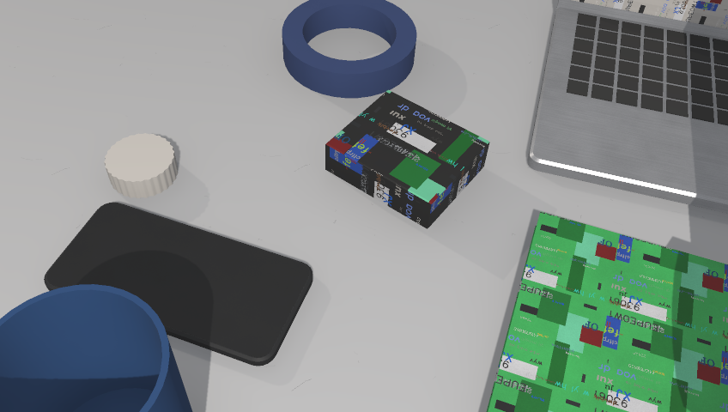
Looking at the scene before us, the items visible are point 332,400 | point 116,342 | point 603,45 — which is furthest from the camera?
point 603,45

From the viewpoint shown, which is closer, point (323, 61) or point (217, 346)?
point (217, 346)

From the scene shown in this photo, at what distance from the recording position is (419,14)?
0.64 meters

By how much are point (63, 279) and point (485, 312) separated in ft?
0.84

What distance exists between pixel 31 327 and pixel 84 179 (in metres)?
0.19

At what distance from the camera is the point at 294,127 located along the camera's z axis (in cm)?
53.9

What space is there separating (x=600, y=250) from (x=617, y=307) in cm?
4.3

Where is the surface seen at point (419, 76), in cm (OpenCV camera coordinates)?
(4.5, -10.5, 58.3)

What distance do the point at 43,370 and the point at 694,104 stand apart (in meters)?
0.49

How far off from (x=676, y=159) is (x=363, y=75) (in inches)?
9.33

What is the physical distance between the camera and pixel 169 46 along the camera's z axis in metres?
0.60

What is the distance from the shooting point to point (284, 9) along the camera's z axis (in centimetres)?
63.8

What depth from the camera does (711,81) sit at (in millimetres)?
572

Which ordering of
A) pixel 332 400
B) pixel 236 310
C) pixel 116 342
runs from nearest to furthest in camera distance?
pixel 116 342 → pixel 332 400 → pixel 236 310

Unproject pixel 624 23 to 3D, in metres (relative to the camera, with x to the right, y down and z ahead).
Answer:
(0.226, -0.158, 0.620)

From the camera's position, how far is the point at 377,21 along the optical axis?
608mm

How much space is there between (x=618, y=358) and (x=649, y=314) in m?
0.04

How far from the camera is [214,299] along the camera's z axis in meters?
0.43

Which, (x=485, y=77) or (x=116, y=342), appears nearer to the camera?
(x=116, y=342)

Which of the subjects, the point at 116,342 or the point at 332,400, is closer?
the point at 116,342

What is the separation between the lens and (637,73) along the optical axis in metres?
0.57

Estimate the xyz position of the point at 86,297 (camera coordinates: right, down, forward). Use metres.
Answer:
(-0.126, 0.041, 0.324)

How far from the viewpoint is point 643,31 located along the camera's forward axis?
61.5 cm
